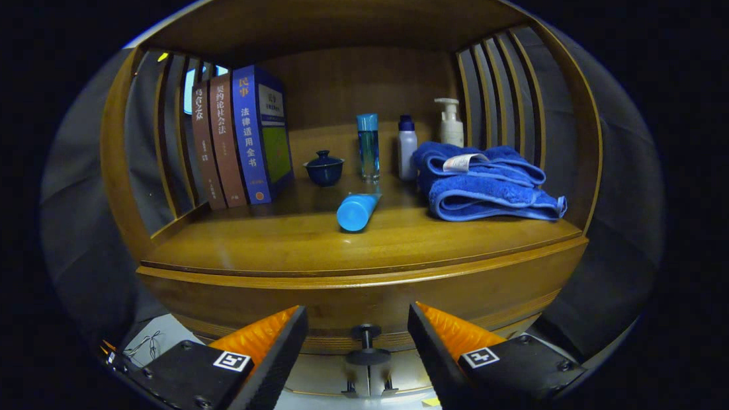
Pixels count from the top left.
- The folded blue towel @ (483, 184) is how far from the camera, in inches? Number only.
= 7.5
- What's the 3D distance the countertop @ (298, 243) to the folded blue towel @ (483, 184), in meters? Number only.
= 0.188
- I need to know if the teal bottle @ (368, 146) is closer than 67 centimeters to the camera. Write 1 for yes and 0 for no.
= 1
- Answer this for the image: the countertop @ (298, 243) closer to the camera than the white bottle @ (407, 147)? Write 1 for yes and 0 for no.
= 1
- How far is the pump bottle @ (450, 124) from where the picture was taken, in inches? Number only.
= 14.0
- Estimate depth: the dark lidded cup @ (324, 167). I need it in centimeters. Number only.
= 34.9
